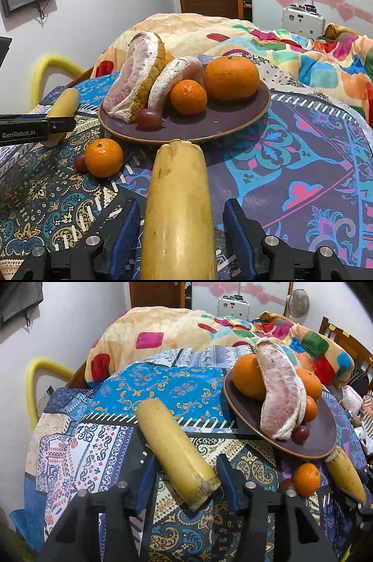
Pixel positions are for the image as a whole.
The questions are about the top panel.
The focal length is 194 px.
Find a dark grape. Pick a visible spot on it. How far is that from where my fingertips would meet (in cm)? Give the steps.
Where the fingertips would meet: at (182, 210), depth ≈ 12.9 cm
Dark grape: at (148, 118), depth ≈ 17.6 cm
Forward = object depth - fingertip depth = 17.6 - 12.9 = 4.7 cm
Right of the fingertips ≈ -3.0 cm
Down from the fingertips ≈ -7.2 cm
Total distance = √(forward² + right² + down²) = √(4.7² + (-3.0)² + (-7.2)²) = 9.1 cm
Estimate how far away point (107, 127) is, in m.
0.167
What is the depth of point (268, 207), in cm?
12.1
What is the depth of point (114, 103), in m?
0.191
